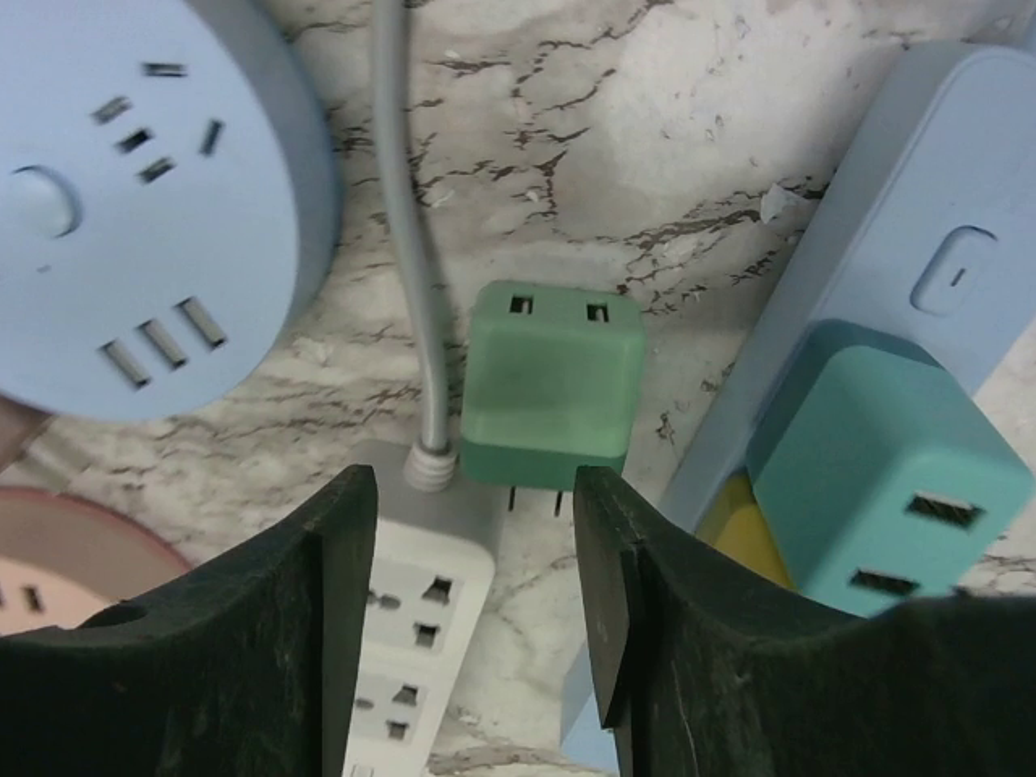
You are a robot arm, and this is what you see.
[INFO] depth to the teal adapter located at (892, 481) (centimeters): 11.2
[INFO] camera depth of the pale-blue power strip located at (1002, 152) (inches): 5.0
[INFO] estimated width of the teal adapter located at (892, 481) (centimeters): 5.0
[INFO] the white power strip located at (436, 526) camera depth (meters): 0.182
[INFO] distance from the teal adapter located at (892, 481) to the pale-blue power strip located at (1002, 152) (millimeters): 67
